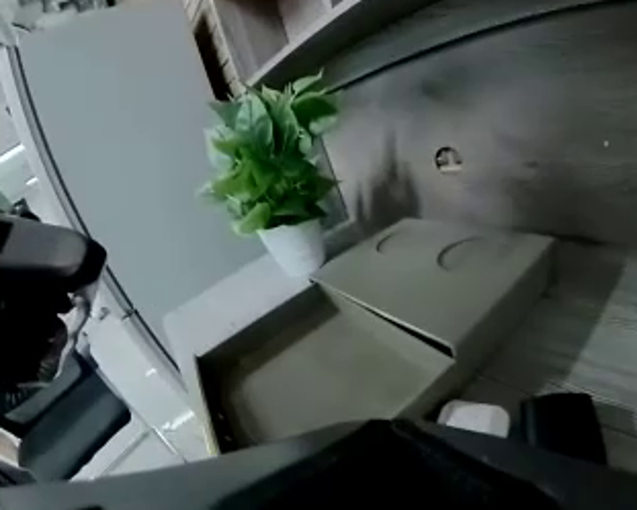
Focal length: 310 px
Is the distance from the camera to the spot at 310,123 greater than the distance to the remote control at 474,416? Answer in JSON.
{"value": true}
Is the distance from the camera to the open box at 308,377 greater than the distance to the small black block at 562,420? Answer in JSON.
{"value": true}
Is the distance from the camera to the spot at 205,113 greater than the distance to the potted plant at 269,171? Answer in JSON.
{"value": true}
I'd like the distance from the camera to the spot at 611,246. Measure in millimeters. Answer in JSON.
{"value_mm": 274}
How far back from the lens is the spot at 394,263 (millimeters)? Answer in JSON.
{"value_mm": 347}
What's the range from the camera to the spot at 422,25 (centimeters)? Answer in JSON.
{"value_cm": 34.1}
